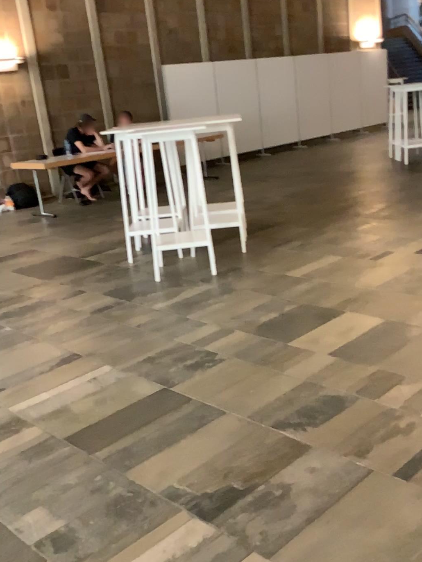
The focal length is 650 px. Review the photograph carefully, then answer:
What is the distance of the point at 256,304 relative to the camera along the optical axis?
14.2ft

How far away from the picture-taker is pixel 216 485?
2456mm

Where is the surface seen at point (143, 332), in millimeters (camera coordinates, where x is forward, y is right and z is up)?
(4094, -426, -323)

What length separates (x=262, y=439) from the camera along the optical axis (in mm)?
2736

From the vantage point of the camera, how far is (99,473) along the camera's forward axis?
104 inches

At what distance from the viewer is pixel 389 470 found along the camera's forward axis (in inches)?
94.9

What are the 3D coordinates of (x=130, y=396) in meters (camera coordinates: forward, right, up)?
(3.28, -0.40, -0.58)

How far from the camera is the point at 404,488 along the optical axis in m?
2.29

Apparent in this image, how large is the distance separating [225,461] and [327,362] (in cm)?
99

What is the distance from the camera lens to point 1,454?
9.43 ft

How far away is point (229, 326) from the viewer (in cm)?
404

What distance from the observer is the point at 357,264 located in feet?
16.0

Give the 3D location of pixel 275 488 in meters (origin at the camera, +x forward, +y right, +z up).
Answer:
(2.39, 0.24, -0.77)
